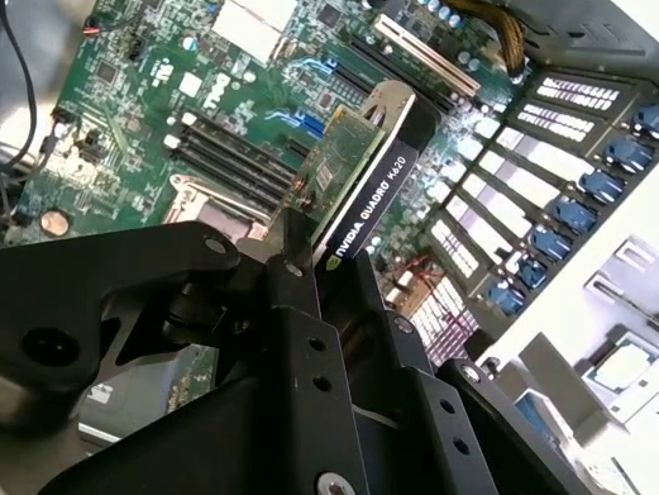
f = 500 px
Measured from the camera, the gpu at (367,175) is 5.2 inches away.
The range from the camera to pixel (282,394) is 3.0 inches.
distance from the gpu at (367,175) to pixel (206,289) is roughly 2.1 inches
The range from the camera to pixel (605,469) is 17.3 inches.
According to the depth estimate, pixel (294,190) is 6.5 inches from the camera.
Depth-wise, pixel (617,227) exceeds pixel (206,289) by 6.2 inches.
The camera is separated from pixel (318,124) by 14.5 inches.
